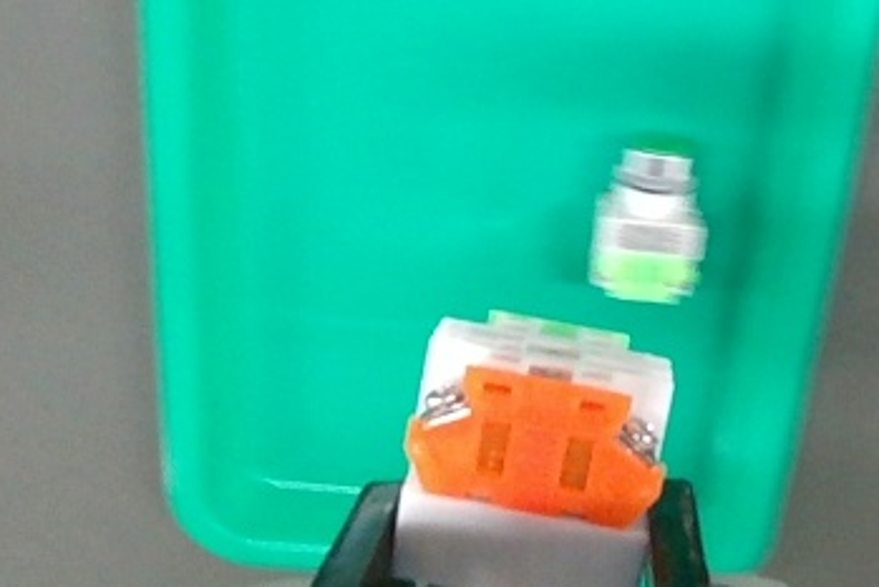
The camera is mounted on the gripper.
Okay, and how long is the orange-red-ended button at (535, 444)? Tell me briefly.
1.5 in, roughly.
What's the grasp width for the orange-red-ended button at (535, 444)? Tell me briefly.
Probably around 0.8 in.
Give me the range from the camera to the orange-red-ended button at (535, 444). Answer in a sentence.
Its depth is about 5.6 in.
